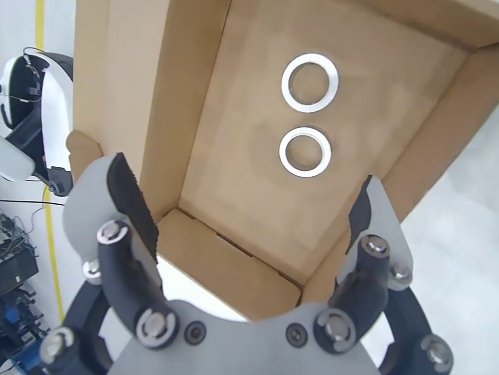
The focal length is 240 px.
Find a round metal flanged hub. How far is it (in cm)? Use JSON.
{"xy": [311, 58], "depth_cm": 20.0}
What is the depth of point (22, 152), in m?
1.065
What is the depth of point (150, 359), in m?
0.053
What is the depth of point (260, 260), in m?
0.303
